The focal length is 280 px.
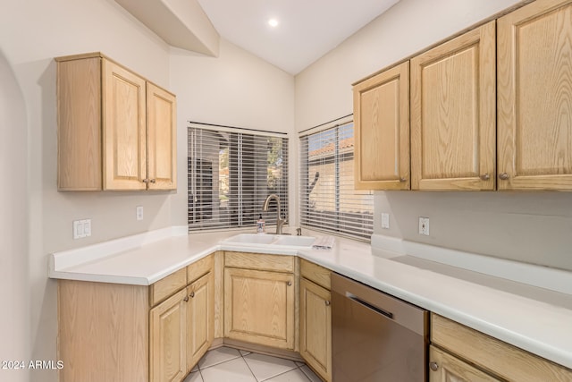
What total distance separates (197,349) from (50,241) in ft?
3.99

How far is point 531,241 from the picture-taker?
52.5 inches

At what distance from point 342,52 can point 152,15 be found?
65.2 inches

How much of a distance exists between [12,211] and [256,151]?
2155mm

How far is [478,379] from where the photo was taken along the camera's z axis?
1.01 meters

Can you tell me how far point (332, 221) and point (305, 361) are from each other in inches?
50.6

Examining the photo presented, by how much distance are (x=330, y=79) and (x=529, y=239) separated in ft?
6.90

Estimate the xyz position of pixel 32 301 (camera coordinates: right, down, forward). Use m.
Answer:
(-1.39, 0.61, 1.52)

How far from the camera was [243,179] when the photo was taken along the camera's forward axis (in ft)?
10.4

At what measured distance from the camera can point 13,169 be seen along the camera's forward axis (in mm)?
1493

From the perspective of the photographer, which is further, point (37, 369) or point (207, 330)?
point (207, 330)

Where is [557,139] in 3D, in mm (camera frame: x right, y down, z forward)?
(996, -190, 1015)

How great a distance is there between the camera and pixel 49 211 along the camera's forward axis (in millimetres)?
1622

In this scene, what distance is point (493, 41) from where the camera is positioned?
3.87 ft

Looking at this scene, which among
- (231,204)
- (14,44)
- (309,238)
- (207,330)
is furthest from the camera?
(231,204)

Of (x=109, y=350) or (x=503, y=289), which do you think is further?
(x=109, y=350)

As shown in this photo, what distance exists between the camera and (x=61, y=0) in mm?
1692

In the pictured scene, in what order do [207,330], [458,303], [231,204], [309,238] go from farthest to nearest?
[231,204] → [309,238] → [207,330] → [458,303]

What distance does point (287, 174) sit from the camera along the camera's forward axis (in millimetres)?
3391

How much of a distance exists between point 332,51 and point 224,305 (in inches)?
101

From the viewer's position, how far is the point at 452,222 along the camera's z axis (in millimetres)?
1675

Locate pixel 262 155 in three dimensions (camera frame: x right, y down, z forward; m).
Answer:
(-0.28, -0.42, 3.27)

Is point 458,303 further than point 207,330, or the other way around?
point 207,330
